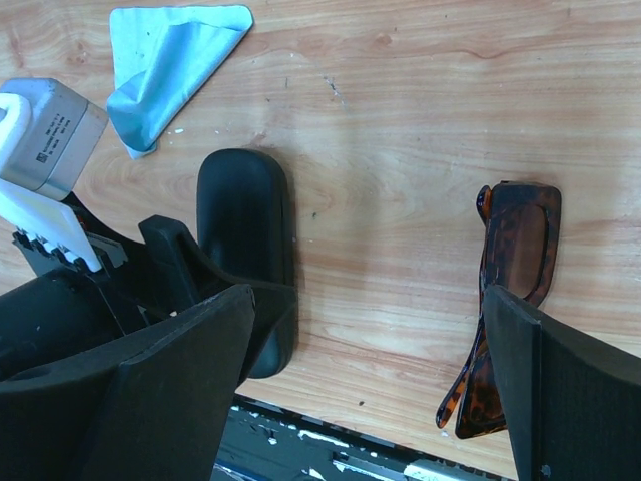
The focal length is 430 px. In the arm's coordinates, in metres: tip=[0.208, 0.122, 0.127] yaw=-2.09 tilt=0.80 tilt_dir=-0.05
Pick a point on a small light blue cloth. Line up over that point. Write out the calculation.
Small light blue cloth: pixel (173, 42)
Spot straight below the gripper: (455, 241)
Error right in the picture: about -0.201 m
Error up in the picture: about 0.128 m
Picture right, in the arm's axes = (cos(yaw), sin(yaw)) = (cos(-2.09), sin(-2.09)) = (-0.496, -0.868)
Picture up, in the arm's axes = (-sin(yaw), cos(yaw)) = (0.868, -0.496)
Move = error right * picture right + error up * picture up = -0.201 * (-0.496, -0.868) + 0.128 * (0.868, -0.496) = (0.211, 0.111) m
New position = tip + move = (0.208, 0.122) + (0.211, 0.111) = (0.419, 0.233) m
Length of the move = sqrt(0.211^2 + 0.111^2) = 0.238 m
Lined up before moving (within 0.02 m)? 0.238 >= 0.02, so no
